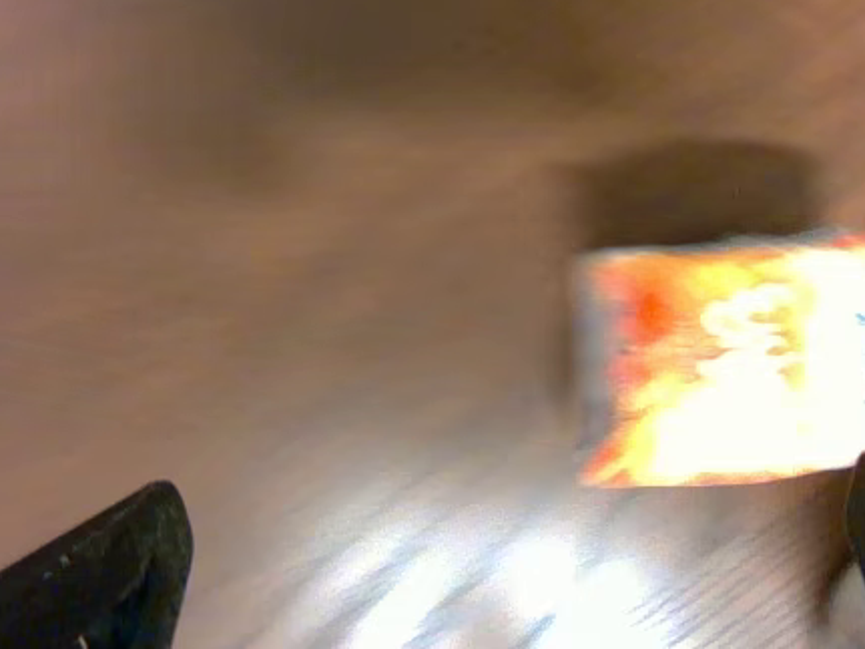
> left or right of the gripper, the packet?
right
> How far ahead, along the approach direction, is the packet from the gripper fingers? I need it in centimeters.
about 4.9 centimetres
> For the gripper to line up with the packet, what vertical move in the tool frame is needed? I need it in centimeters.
0.6 centimetres up
